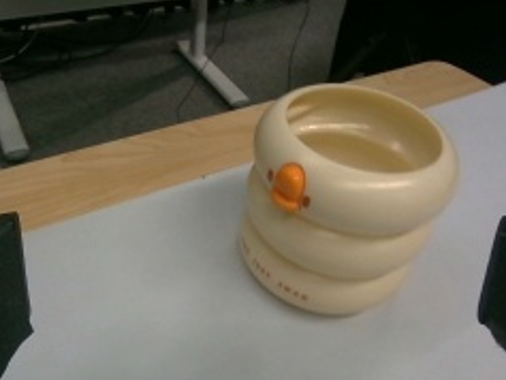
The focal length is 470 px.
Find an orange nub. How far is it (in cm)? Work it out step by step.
Position in the image: (289, 184)
Opposite edges: (285, 209), (292, 163)
Size in pixels = sqrt((292 - 285)**2 + (209 - 163)**2) = 47 px
Physical size ~ 2.2 cm
Depth = focal length * physical size / size in pixels = 470 * 2.2 / 47 = 22.0 cm
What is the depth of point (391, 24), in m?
1.255
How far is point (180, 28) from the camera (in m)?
2.098
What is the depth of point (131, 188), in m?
0.367
